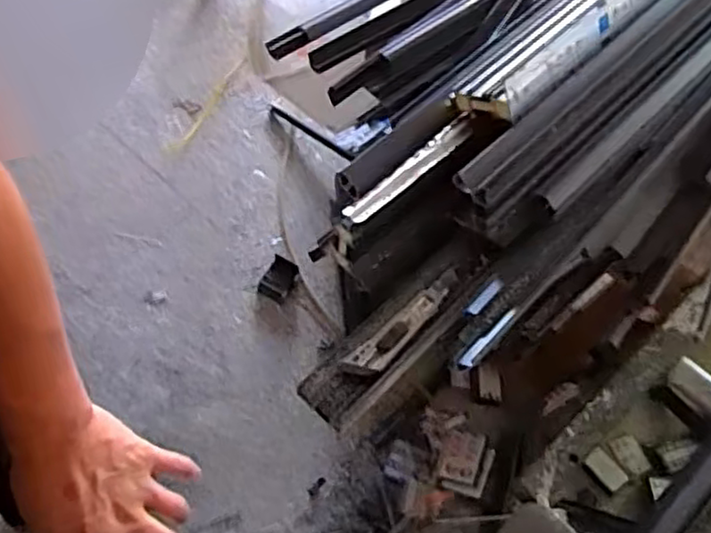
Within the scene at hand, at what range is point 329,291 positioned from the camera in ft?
5.26

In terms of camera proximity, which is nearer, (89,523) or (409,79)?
(89,523)

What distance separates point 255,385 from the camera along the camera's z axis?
4.974 ft

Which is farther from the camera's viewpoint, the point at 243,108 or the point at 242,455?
the point at 243,108

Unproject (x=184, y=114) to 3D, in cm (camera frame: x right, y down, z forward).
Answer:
(-45.1, -40.1, 186.1)

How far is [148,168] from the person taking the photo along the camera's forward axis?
68.53 inches

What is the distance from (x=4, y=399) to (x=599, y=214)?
2.151 ft

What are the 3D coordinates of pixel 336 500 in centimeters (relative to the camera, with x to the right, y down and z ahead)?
(-3.7, 46.1, 140.3)

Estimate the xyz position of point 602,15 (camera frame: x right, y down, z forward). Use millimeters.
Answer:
(299, -304, 877)

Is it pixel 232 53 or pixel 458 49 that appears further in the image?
pixel 232 53

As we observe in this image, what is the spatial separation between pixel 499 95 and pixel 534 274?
0.21 meters

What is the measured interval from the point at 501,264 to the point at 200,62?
138.7 cm

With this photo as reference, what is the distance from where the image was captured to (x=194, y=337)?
1.54 meters

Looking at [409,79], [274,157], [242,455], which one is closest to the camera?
[409,79]

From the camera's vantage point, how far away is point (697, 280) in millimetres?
933

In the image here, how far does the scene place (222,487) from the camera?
55.33 inches

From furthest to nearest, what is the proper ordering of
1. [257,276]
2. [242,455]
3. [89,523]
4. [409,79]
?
1. [257,276]
2. [242,455]
3. [409,79]
4. [89,523]

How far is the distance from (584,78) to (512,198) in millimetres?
177

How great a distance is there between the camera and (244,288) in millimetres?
1596

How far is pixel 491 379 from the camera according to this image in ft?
4.92

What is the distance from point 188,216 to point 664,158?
1.12 metres

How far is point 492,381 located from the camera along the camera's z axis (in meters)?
1.50

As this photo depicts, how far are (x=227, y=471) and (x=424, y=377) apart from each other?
447mm
